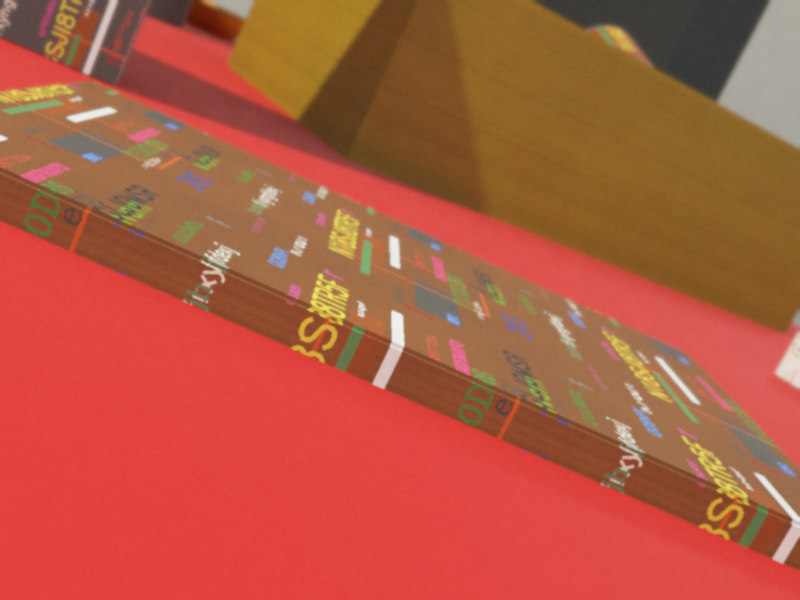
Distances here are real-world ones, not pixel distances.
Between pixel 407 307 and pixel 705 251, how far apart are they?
490mm

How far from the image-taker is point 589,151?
2.076 ft

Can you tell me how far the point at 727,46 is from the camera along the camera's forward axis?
2.348 m

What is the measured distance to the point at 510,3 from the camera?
0.574m

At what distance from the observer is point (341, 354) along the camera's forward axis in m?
0.221

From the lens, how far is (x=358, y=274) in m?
0.267

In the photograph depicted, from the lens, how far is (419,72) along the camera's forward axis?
0.569 metres

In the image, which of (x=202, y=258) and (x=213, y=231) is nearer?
(x=202, y=258)

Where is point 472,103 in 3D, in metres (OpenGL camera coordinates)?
(0.041, 0.111, -0.589)

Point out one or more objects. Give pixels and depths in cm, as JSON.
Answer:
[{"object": "bowl", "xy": [215, 20], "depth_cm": 100.0}]

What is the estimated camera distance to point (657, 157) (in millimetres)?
655

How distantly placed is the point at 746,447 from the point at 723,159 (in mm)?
432

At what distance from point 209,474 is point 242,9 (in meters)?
4.138

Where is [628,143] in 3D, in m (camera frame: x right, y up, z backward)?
(0.140, 0.096, -0.642)

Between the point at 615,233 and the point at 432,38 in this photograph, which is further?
the point at 615,233

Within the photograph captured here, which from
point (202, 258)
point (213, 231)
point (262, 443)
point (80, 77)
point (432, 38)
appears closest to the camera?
point (262, 443)

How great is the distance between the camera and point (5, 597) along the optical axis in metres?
0.105

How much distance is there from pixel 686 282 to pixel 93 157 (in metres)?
0.524
